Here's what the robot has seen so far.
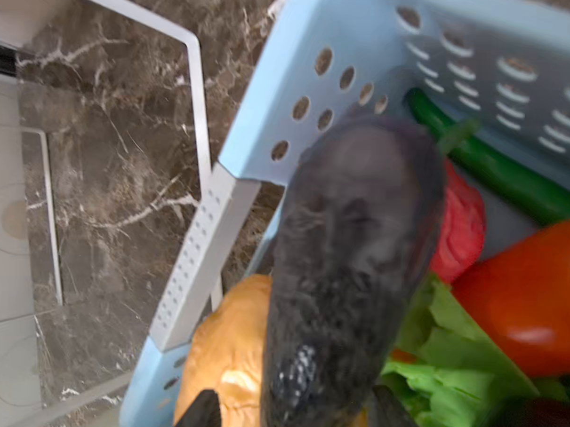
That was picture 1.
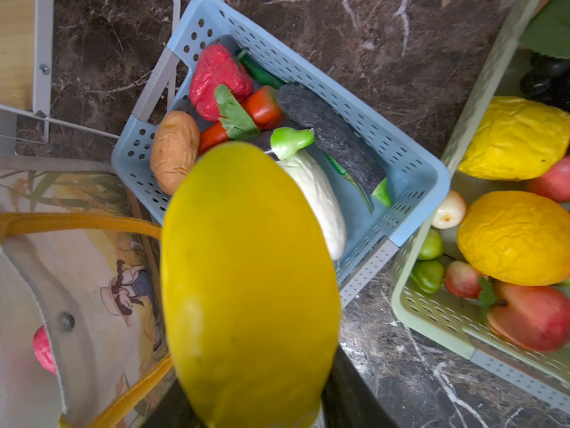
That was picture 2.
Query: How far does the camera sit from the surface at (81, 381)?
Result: 16.3 cm
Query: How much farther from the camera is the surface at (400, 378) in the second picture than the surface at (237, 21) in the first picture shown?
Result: 7.0 cm
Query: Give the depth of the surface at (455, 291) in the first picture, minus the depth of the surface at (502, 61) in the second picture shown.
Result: -7.3 cm
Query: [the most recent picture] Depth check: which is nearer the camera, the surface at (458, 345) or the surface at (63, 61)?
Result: The surface at (458, 345)
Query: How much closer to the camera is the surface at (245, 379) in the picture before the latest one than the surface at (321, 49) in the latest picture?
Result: 17.5 cm
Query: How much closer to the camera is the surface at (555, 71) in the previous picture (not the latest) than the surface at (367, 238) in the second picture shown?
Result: 19.4 cm
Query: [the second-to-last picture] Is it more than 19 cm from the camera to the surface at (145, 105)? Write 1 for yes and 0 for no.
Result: 1
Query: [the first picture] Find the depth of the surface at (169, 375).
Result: 14.9 cm
